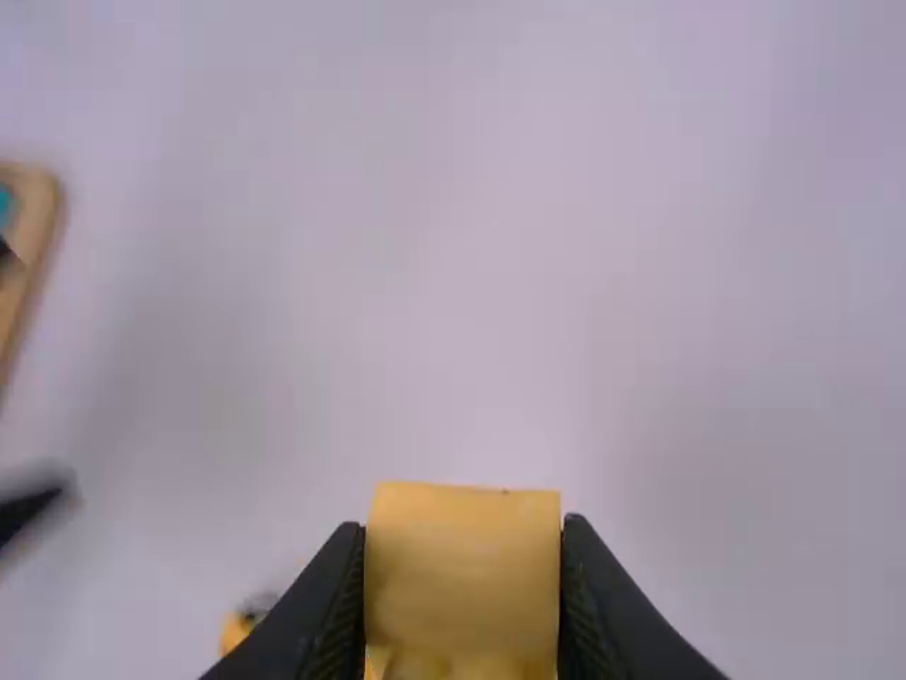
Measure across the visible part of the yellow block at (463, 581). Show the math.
Physical size ~ 3.0 cm
Edges: (365, 581), (558, 581)
Size in pixels = 558 - 365 = 193 px
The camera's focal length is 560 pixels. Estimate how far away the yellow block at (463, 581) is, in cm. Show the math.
Distance = focal length * physical size / size in pixels = 560 * 3.0 / 193 = 8.7 cm
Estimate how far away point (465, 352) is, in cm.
28.0
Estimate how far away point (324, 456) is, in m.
0.303
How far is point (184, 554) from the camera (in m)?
0.332
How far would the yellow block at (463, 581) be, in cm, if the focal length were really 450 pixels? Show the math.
Distance = focal length * physical size / size in pixels = 450 * 3.0 / 193 = 7.0 cm
